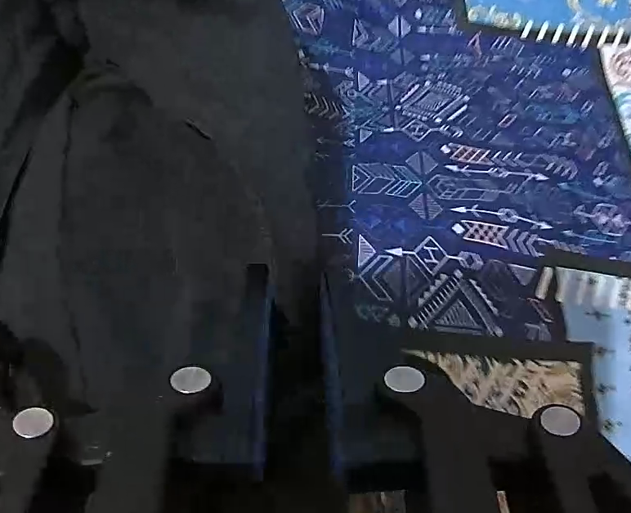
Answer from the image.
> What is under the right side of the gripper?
A patterned patchwork fabric
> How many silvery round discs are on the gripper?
There are four silvery round discs on the gripper.
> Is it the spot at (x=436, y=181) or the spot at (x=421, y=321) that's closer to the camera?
Should be the spot at (x=421, y=321).
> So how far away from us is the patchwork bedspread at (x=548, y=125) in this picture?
About 0.215 m from the camera.
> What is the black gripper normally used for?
It is used for grasping and holding objects.
